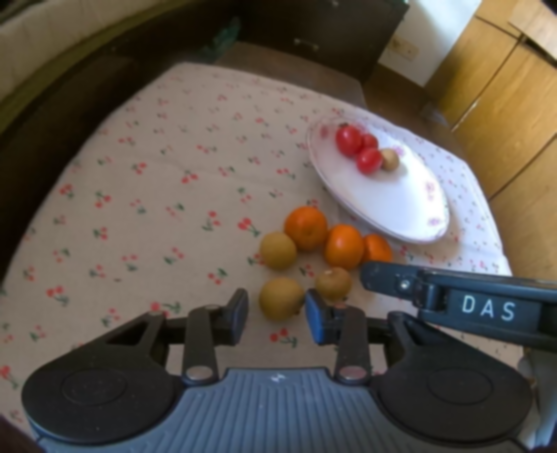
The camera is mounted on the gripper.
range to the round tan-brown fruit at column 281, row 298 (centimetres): 15.6
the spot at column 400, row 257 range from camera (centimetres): 23.5
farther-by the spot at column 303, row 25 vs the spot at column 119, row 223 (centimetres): 52.5
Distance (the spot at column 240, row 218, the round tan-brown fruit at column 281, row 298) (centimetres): 7.8
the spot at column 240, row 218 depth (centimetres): 20.4
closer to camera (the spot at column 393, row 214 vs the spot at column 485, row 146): spot at column 393, row 214
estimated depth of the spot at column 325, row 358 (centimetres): 16.6
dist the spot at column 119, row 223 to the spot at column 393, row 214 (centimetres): 25.5
